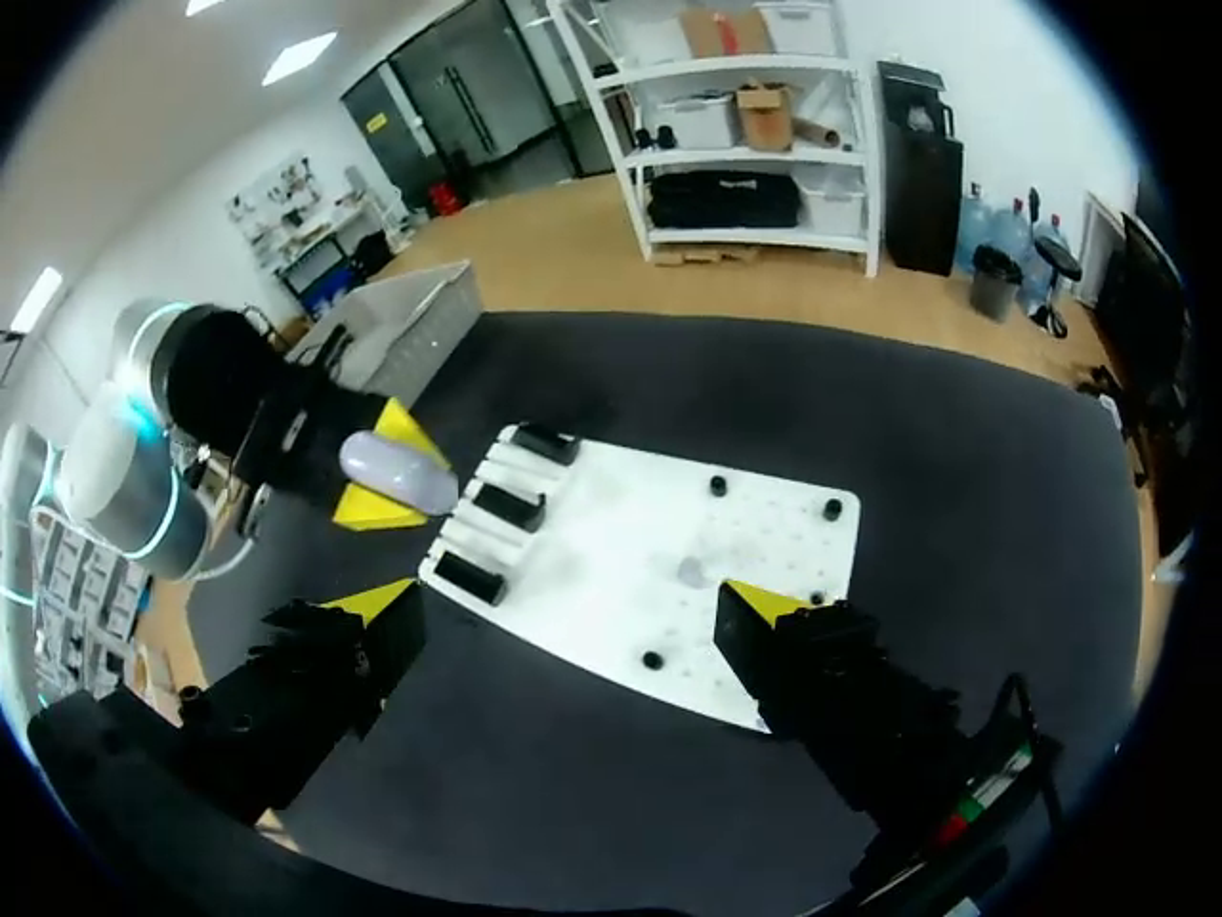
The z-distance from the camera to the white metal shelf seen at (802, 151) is 111.6cm.
